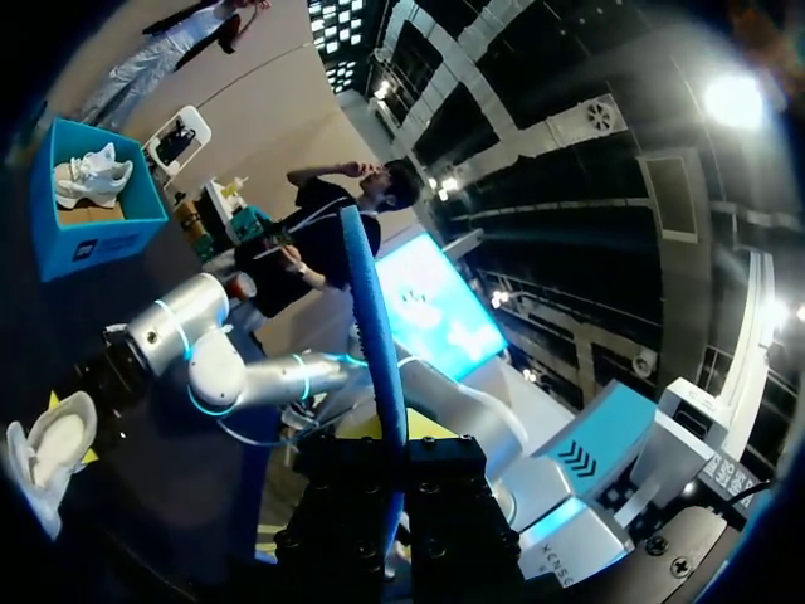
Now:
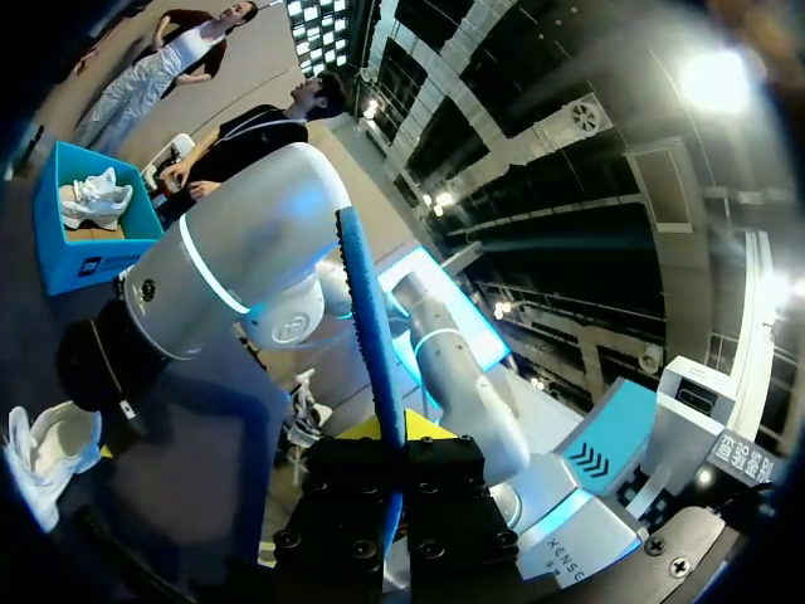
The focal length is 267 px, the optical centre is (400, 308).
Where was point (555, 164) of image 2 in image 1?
[565, 159]
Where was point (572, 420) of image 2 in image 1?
[563, 416]
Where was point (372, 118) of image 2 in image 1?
[383, 99]
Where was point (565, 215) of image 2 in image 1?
[570, 211]
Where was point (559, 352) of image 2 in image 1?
[553, 346]
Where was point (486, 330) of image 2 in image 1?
[485, 321]
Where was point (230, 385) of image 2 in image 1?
hidden
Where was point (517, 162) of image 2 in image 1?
[527, 154]
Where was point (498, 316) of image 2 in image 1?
[495, 304]
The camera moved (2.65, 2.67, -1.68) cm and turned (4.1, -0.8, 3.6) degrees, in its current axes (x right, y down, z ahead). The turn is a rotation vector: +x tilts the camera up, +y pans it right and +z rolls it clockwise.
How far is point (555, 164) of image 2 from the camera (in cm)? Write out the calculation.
In image 1: (565, 159)
Lens distortion: too large to triangulate
Depth ≈ 331.1 cm
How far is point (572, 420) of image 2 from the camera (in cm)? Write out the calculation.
In image 1: (563, 416)
Lens distortion: too large to triangulate
Depth ≈ 228.3 cm
